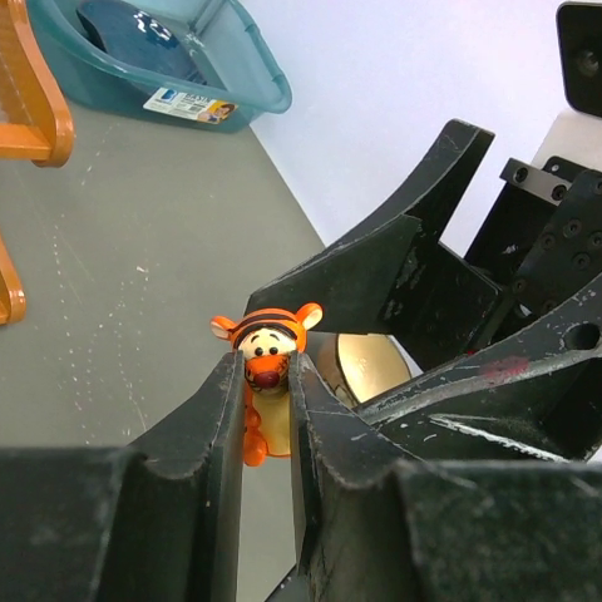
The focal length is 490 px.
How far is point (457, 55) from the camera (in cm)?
61.7
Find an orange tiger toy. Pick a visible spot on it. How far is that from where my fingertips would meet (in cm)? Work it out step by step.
Where the fingertips would meet: pixel (266, 365), depth ≈ 14.9 cm
Orange tiger toy: pixel (266, 335), depth ≈ 14.4 cm
Forward = object depth − fingertip depth = 14.4 − 14.9 = -0.5 cm
Right of the fingertips ≈ 0.0 cm
Down from the fingertips ≈ -0.9 cm
Total distance = √(forward² + right² + down²) = √((-0.5)² + 0.0² + (-0.9)²) = 1.0 cm
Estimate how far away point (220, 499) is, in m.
0.072
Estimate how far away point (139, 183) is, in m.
0.539
